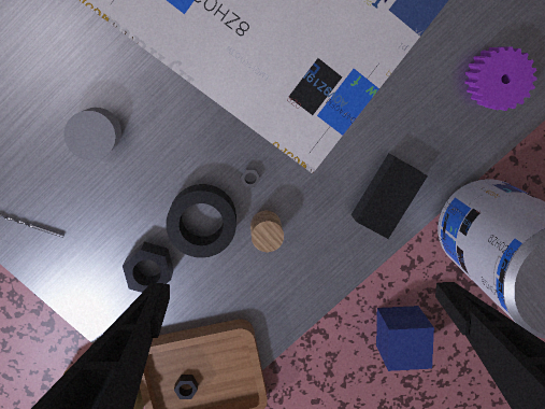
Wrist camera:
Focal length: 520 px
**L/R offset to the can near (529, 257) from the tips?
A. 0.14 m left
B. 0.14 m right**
B. 0.14 m right

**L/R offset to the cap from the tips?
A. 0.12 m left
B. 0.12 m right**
A. 0.12 m left

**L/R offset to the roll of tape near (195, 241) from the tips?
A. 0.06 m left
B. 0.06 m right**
A. 0.06 m left

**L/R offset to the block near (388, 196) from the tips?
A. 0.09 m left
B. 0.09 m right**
B. 0.09 m right

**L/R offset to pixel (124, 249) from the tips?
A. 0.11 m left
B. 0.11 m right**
A. 0.11 m left

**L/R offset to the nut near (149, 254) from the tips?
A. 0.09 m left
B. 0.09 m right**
A. 0.09 m left

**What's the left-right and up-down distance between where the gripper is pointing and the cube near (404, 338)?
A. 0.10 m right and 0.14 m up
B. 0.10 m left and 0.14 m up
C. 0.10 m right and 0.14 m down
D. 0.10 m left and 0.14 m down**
C. 0.10 m right and 0.14 m down

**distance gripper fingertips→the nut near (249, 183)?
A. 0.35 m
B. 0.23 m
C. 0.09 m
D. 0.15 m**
B. 0.23 m

